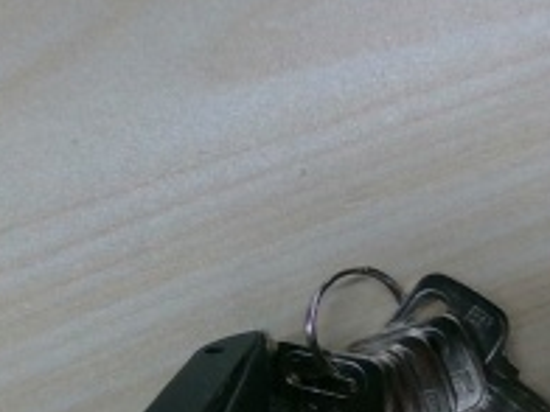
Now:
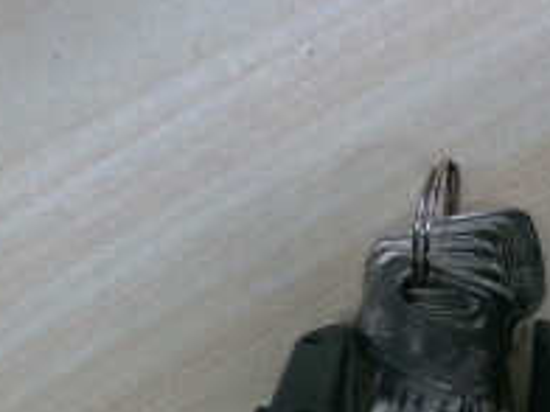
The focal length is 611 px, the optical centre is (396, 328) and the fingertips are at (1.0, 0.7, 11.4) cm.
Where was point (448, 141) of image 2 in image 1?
[419, 266]
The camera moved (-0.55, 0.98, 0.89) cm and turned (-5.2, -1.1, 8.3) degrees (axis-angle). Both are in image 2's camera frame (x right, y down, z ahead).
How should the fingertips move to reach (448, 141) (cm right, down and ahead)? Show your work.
Same point in image 1: (419, 266)
Lens distortion: small
Without the rotation = (419, 266) rotated by (5.2, 1.1, -8.3) degrees = (418, 206)
Parallax in y = 206 - 141 = 65 px
Pixels from centre = 206 - 328 = -122 px
Depth = (focal length * move down - pixels from centre * move ahead) / parallax = (611 * 0.98 - (-122) * 0.89) / 65 = (598.78 - (-108.58)) / 65 = 707.36 / 65 = 10.9 cm
Right of the camera = (x - centre x) * depth / focal length = (448 - 396) * 10.9 / 611 = 0.9 cm
Down from the camera = (y - centre y) * depth / focal length = (141 - 328) * 10.9 / 611 = -3.3 cm
Offset = (right, down, depth) - fingertips = (0.9, -3.3, 10.9) - (1.0, 0.7, 11.4) = (-0.1, -4.0, -0.5) cm
If I closed now, would that point be between the fingertips? no
